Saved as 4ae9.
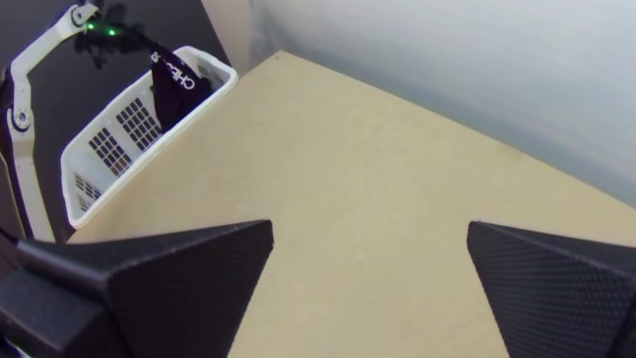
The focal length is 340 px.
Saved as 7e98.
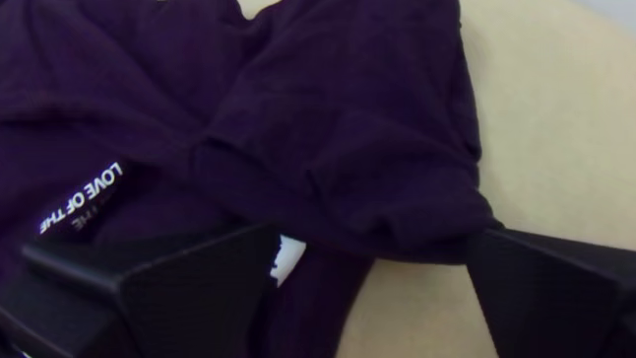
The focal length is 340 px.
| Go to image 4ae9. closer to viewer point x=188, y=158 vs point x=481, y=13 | point x=481, y=13 |
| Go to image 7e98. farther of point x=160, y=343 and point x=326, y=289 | point x=326, y=289 |
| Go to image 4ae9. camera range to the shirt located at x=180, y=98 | 82.5 cm |
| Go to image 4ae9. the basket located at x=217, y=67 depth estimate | 83.1 cm |
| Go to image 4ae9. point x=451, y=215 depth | 42.3 cm |
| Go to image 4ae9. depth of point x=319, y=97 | 64.5 cm |
